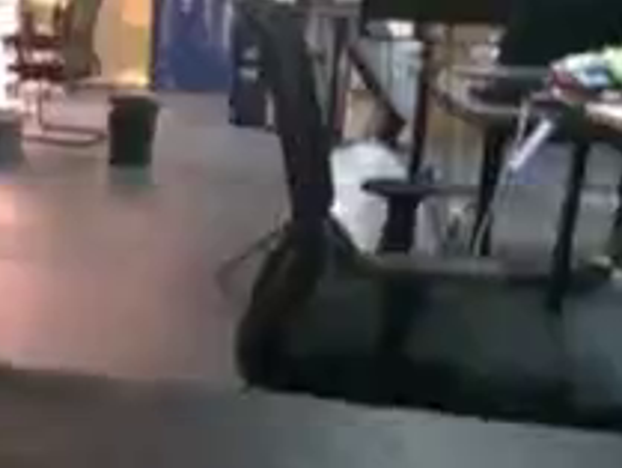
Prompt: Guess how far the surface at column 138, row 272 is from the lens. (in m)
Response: Somewhere near 3.619 m.

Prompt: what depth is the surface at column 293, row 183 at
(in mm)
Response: Close to 1593 mm.

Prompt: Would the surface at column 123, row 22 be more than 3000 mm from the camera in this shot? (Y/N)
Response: Y

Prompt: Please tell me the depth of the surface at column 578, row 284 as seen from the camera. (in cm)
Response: Approximately 373.2 cm.

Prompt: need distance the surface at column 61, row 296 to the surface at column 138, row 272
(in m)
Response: Roughly 0.397 m in a straight line.

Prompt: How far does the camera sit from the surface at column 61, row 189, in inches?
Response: Estimated at 185.5 in.

